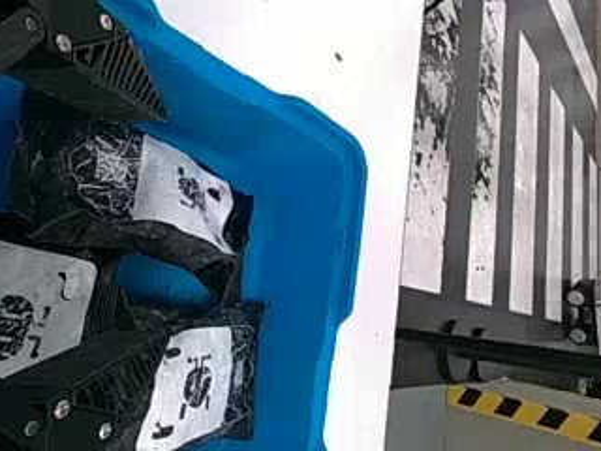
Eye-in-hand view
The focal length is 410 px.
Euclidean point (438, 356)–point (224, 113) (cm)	211.7
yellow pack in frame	0
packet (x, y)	(106, 173)
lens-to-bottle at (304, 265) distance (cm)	no bottle in view
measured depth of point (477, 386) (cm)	220.7
